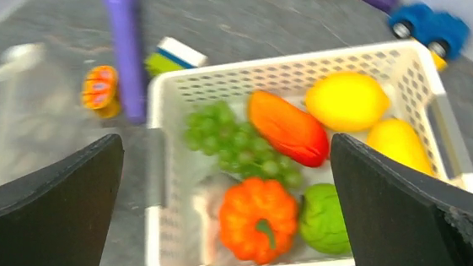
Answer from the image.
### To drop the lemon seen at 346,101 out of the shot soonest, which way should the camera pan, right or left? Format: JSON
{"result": "left"}

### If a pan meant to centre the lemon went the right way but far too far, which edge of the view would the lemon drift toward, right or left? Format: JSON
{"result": "left"}

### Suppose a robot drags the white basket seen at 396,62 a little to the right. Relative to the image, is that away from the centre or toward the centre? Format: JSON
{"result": "away from the centre"}

